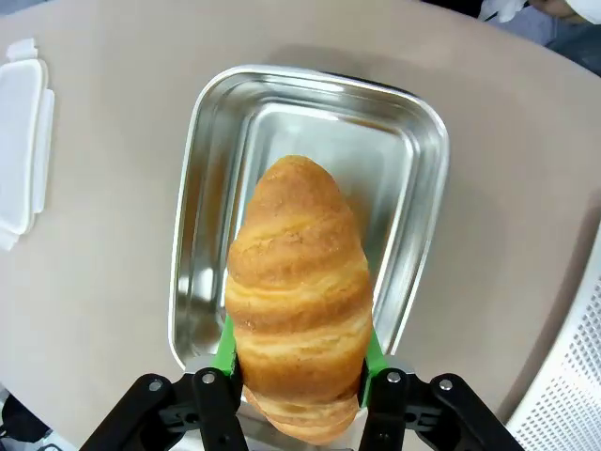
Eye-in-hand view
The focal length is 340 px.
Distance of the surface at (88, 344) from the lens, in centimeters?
I'd estimate 28.1cm.
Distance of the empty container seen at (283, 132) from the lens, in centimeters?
I'd estimate 19.5cm.
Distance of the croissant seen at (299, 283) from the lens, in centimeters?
I'd estimate 10.2cm.
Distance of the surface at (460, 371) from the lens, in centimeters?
I'd estimate 21.1cm.
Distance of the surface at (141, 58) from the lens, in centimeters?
I'd estimate 20.6cm.
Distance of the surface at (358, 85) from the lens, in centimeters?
I'd estimate 13.5cm.
